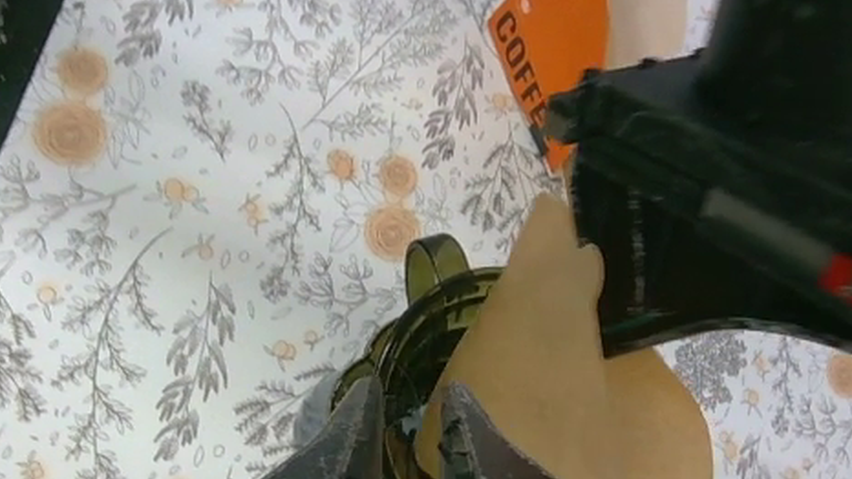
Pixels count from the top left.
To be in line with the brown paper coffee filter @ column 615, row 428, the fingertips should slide 7 centimetres to the right.
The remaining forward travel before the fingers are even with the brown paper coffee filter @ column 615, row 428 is 4 centimetres.
